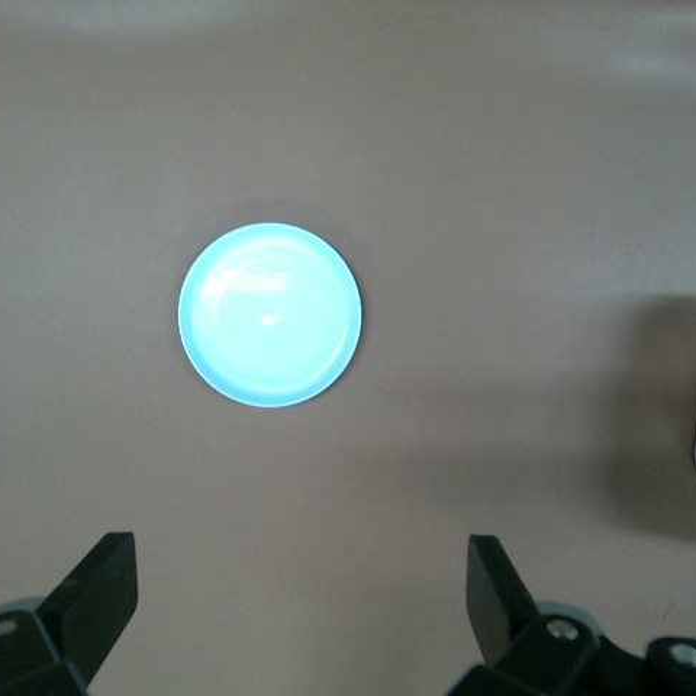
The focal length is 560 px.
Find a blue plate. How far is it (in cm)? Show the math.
Position in the image: (268, 311)
Opposite edges: (269, 224), (269, 406)
Size in pixels = 406 - 224 = 182 px
True size ≈ 18.6 cm
Depth = focal length · true size / size in pixels = 560 · 18.6 / 182 = 57.2 cm
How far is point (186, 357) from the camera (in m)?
0.591
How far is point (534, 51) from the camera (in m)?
0.567
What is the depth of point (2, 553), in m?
0.606
